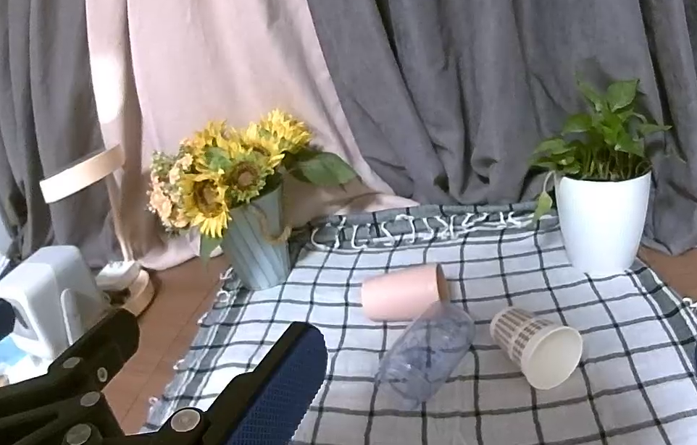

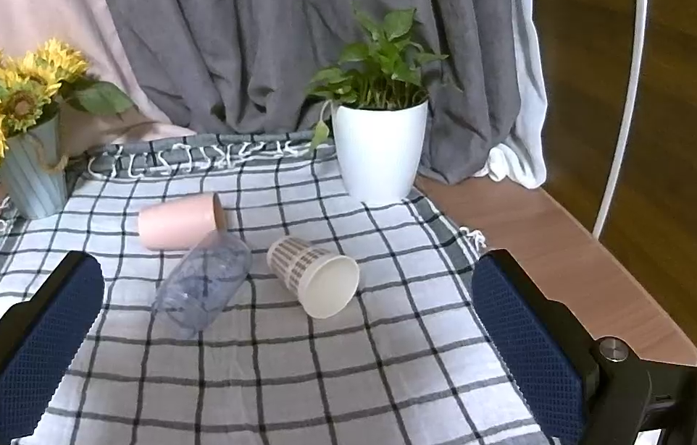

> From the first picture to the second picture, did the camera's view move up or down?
down
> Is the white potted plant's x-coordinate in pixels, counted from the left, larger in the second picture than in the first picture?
no
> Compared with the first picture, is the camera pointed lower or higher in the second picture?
lower
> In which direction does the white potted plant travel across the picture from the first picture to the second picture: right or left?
left
